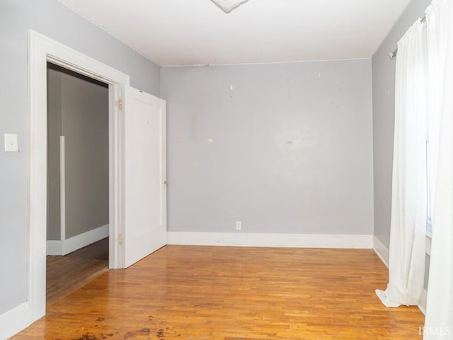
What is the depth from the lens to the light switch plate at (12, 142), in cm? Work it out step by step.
Edges: (11, 133), (11, 152)
Real size across the line of sight: about 12.8 cm
Apparent size = 152 - 133 = 19 px
Focal length: about 330 px
Distance from the camera = focal length * real size / apparent size = 330 * 12.8 / 19 = 222.3 cm
